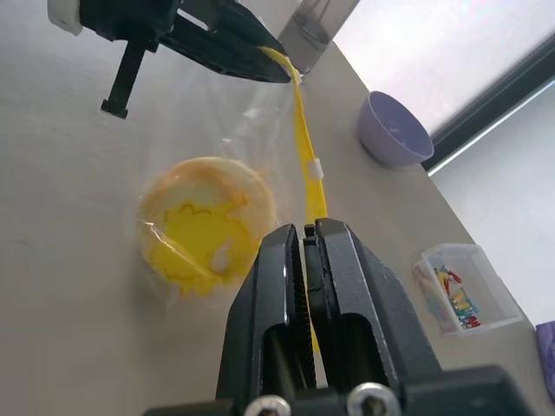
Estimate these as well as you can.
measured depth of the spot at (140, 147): 0.283 meters
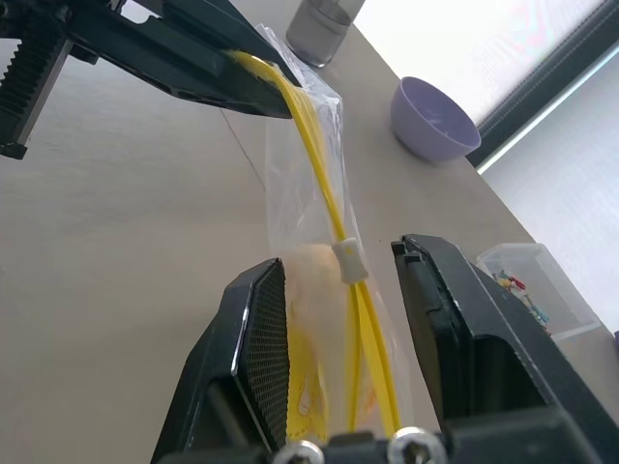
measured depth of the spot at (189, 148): 0.298 meters
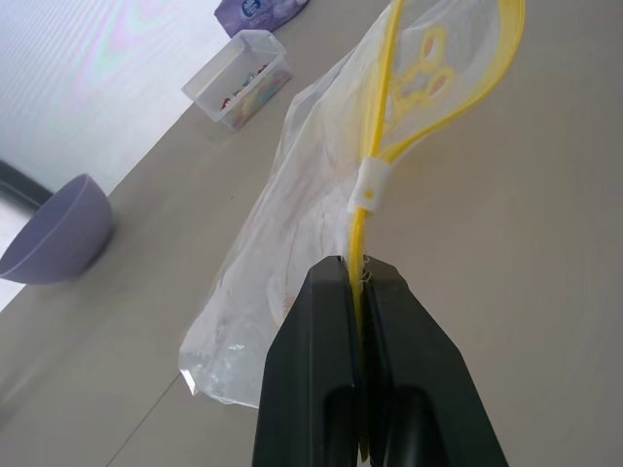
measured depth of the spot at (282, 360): 0.064 meters
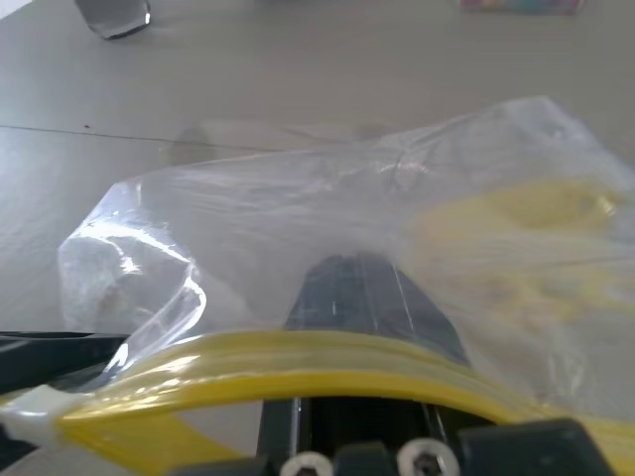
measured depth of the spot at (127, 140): 0.266 meters
